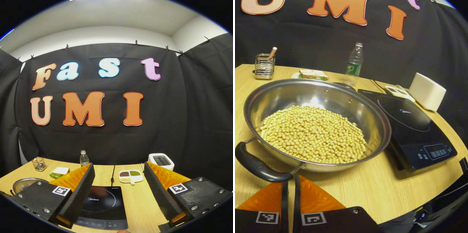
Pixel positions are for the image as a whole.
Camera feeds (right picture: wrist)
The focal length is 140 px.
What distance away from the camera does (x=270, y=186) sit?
0.10 m

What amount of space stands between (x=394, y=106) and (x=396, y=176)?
238 mm

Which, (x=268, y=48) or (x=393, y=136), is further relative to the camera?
(x=268, y=48)

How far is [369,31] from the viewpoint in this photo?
0.68 meters

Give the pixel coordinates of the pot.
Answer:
(316, 126)

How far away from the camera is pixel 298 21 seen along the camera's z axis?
0.56m

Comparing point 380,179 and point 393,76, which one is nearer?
point 380,179

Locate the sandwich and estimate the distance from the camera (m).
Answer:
(312, 75), 0.492 m

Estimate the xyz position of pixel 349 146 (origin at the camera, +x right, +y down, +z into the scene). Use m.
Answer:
(-0.002, 0.063, 0.254)

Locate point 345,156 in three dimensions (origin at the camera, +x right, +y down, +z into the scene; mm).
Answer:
(-6, 76, 230)

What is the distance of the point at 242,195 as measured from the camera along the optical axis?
115mm

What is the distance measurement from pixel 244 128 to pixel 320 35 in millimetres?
706

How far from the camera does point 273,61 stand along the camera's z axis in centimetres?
42.4

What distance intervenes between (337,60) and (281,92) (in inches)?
23.59

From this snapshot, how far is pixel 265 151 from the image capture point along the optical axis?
0.19m

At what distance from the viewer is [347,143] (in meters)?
0.26

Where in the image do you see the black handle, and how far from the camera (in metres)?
(258, 166), 0.100 metres

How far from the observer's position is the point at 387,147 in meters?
0.31

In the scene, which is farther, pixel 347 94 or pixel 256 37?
pixel 256 37

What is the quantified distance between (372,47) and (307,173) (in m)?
0.82
